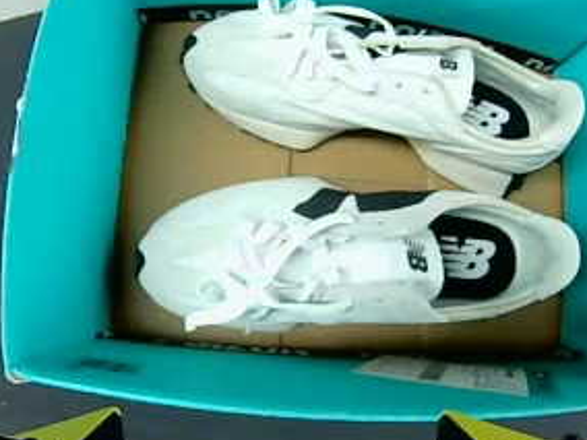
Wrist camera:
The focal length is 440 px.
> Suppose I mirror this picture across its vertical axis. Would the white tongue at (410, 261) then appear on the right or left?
Left
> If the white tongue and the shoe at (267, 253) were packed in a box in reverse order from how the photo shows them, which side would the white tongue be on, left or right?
Left
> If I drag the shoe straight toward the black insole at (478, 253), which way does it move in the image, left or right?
Right
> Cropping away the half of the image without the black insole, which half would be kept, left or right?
Right
